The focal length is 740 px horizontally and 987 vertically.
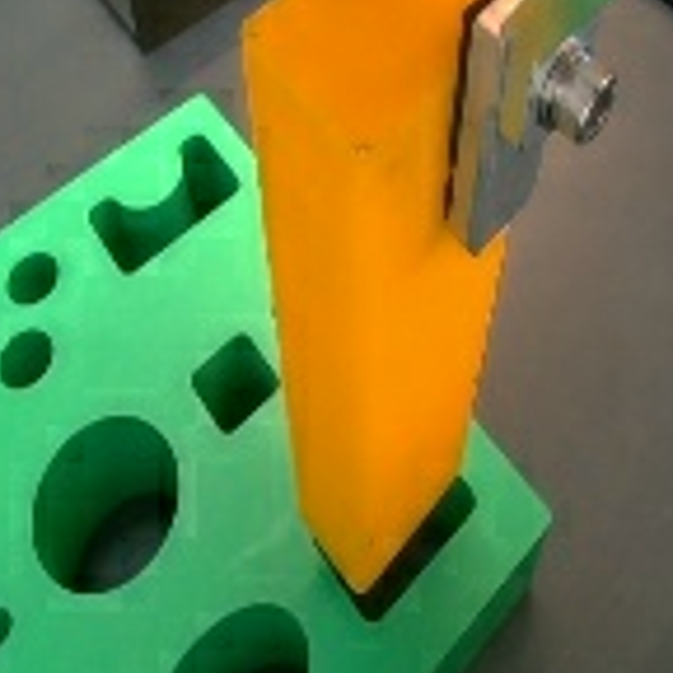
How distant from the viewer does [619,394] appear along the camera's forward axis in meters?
0.338

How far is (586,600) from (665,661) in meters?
0.034

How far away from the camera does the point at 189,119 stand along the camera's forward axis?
0.360 metres

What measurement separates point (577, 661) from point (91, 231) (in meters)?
0.246

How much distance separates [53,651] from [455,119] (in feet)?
0.654

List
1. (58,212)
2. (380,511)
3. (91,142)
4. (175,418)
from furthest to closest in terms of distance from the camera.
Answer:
(91,142) > (58,212) > (175,418) > (380,511)

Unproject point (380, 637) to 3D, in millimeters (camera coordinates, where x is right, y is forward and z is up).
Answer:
(15, 246, -74)

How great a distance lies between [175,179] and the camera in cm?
34.2

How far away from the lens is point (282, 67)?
0.387 ft

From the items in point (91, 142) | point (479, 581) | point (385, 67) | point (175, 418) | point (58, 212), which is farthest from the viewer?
point (91, 142)

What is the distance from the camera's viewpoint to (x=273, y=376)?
0.299 m

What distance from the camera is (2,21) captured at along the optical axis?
483 millimetres

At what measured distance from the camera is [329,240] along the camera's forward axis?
0.131 m

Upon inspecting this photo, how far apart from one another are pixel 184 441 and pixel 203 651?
0.191 ft

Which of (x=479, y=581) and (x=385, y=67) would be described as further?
(x=479, y=581)

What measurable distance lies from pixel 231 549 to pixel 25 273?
14.3 centimetres

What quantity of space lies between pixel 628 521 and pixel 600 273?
103 mm

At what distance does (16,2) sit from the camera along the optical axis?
1.611 feet

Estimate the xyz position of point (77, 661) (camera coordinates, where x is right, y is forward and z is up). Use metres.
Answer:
(-0.085, 0.247, -0.080)

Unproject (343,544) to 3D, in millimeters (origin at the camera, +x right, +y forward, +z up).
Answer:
(2, 217, -45)

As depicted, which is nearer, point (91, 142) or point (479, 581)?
point (479, 581)

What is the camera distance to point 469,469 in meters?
0.271
